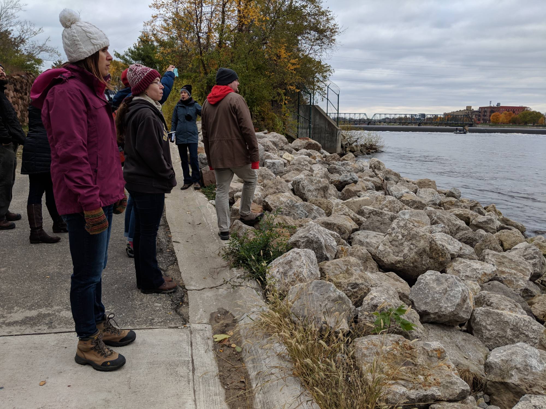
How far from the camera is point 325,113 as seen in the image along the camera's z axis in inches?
895

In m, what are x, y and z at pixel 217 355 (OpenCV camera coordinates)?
(-0.40, 1.08, 2.97)

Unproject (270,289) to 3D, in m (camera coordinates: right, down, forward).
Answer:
(-0.02, 0.71, 3.48)

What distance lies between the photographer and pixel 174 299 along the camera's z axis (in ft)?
12.3

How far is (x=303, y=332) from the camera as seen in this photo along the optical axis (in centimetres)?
267

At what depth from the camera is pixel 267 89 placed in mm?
14969

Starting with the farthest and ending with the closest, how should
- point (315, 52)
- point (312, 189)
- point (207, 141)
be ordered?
point (315, 52) → point (312, 189) → point (207, 141)

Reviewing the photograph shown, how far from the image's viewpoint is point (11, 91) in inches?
607

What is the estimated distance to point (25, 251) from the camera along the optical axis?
15.4ft

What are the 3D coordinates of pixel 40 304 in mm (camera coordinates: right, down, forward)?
(-1942, 837, 3463)

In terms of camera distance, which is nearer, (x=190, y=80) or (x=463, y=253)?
(x=463, y=253)

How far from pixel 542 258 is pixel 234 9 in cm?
1261

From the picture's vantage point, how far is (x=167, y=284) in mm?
3863

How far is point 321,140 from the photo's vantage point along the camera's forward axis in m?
23.0

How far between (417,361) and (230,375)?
3.97ft

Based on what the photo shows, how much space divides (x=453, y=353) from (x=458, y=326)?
0.67 meters

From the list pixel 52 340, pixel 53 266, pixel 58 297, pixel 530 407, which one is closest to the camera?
pixel 530 407

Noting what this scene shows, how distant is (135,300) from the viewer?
3.65m

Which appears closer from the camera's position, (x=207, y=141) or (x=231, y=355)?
(x=231, y=355)

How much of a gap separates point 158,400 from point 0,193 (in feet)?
14.2

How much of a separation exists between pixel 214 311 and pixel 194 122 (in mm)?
4699

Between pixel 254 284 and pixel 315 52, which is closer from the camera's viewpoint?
pixel 254 284

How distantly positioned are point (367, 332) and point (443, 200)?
9.14 meters
